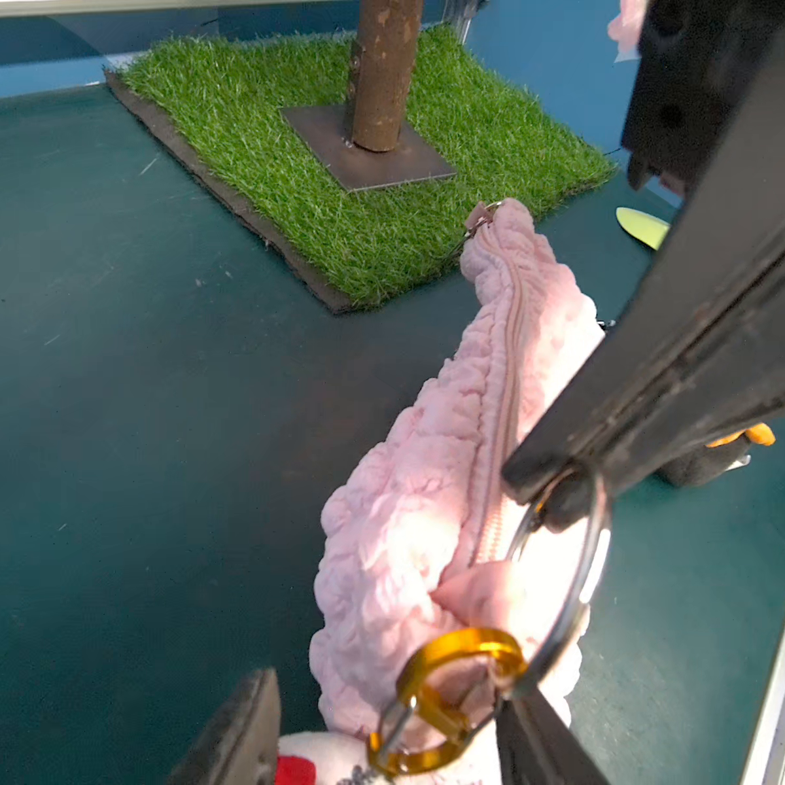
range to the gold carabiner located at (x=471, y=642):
9.4 cm.
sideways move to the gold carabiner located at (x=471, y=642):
1.8 cm to the right.
